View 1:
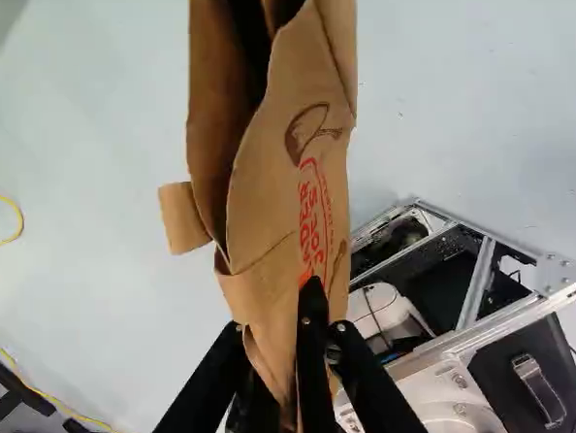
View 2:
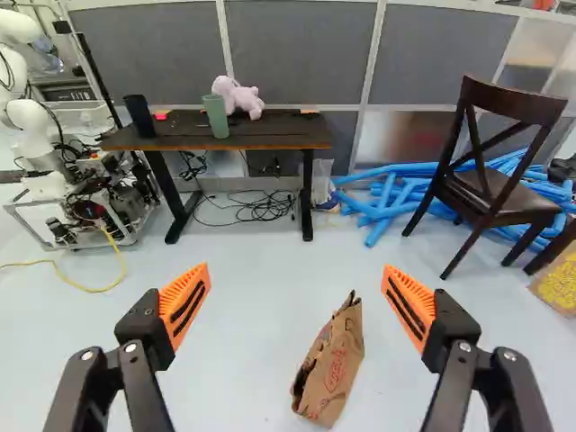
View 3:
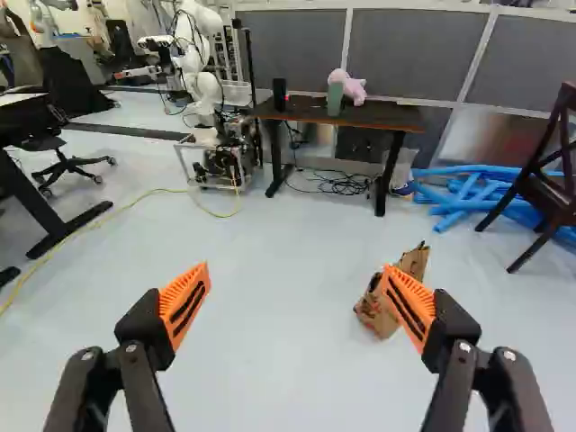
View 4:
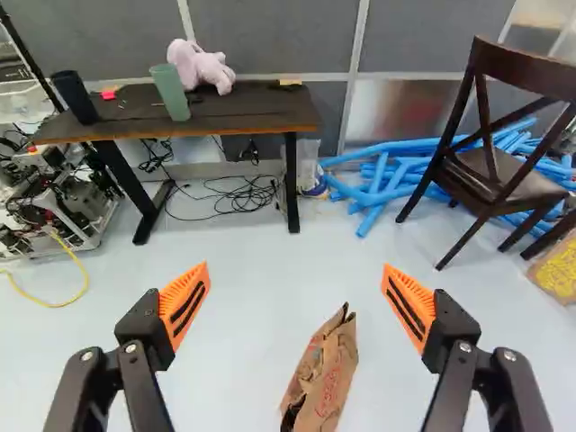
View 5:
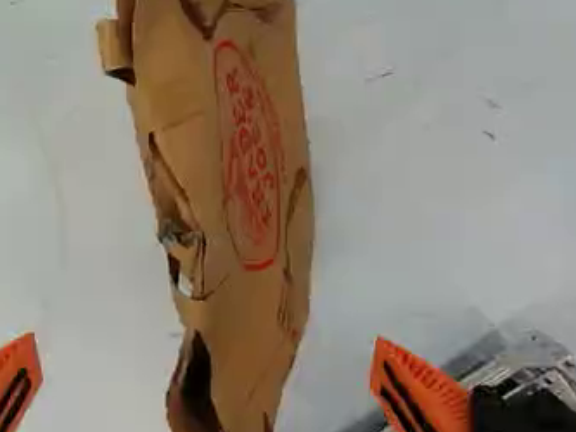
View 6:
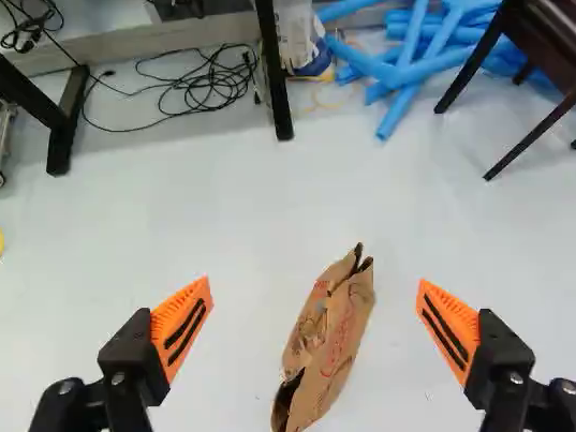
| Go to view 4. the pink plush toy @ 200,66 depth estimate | 964 millimetres |
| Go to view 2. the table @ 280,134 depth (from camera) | 1069 millimetres |
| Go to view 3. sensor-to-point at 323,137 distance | 1960 millimetres |
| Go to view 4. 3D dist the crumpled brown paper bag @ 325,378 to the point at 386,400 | 358 millimetres |
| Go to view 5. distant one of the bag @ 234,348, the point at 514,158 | the point at 514,158 |
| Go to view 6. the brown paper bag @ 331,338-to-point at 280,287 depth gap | 302 millimetres |
